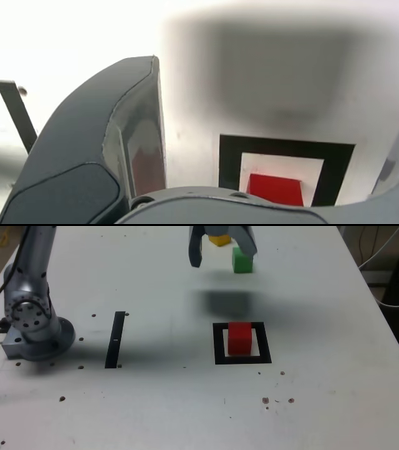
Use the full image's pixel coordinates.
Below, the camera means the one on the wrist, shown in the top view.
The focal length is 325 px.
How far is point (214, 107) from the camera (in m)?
0.242
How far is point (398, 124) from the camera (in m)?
0.216
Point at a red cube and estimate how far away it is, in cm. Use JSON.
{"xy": [275, 189], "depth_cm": 26.3}
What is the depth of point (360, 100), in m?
0.213
